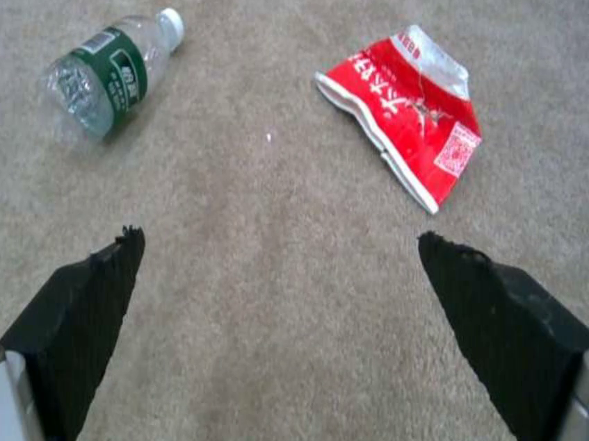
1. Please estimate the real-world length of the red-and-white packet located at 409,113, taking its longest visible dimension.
5.8 in.
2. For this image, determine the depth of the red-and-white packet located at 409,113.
About 13.6 in.
